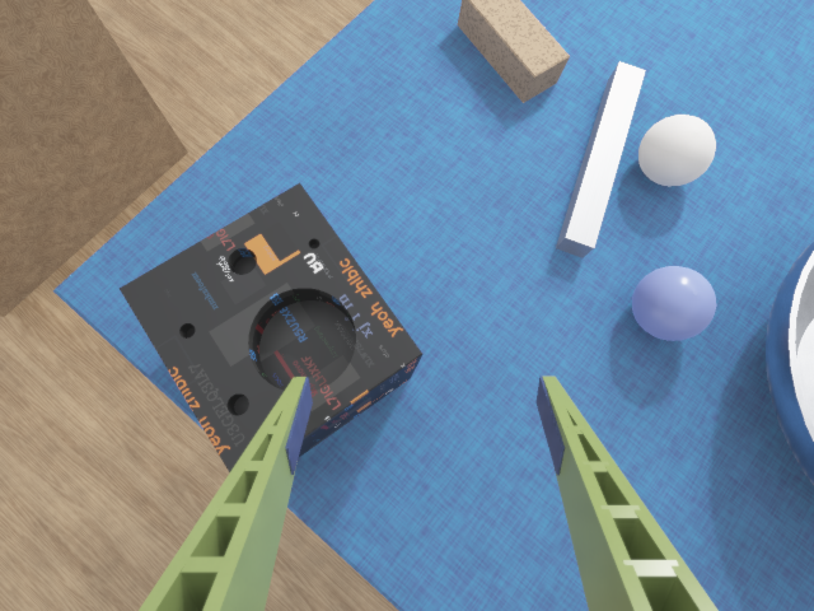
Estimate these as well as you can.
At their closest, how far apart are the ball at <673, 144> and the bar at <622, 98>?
approximately 0.009 metres
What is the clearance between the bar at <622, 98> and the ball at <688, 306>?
approximately 0.030 metres
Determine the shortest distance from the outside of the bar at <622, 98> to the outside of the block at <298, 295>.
approximately 0.114 metres
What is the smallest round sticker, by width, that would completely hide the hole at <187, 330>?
approximately 0.006 metres
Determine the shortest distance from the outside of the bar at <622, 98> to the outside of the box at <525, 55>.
approximately 0.031 metres
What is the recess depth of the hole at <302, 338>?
approximately 0.018 metres
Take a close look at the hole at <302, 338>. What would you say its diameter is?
approximately 0.041 metres
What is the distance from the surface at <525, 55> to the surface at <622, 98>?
approximately 0.065 metres
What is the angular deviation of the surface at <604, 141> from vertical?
approximately 90 deg
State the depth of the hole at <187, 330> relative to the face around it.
approximately 0.007 metres
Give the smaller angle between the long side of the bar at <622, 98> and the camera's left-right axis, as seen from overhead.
approximately 70 deg
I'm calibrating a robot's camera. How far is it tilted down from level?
approximately 75 deg
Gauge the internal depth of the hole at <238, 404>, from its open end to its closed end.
approximately 0.009 metres
